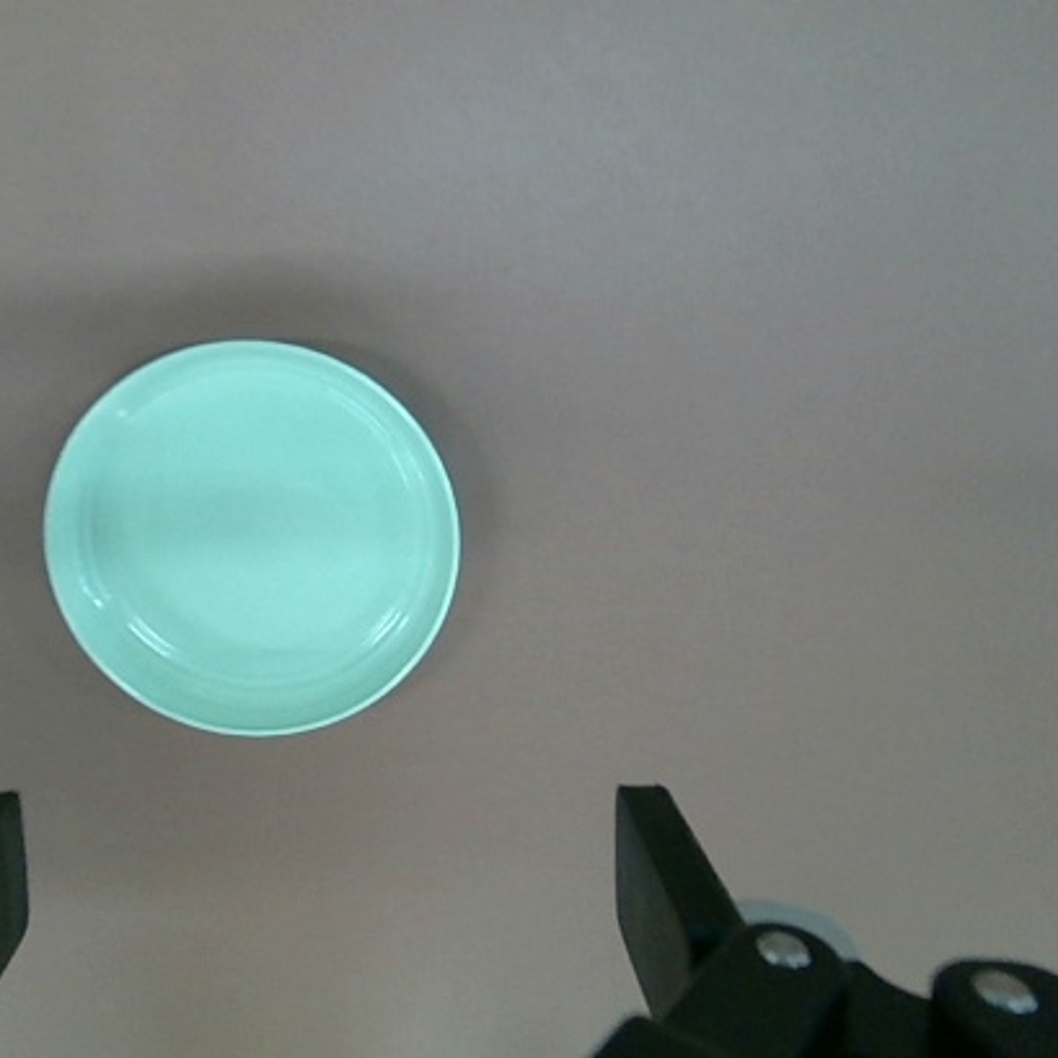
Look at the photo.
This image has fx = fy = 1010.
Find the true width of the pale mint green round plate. ~19.6 cm
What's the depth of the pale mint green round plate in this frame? ~49.9 cm
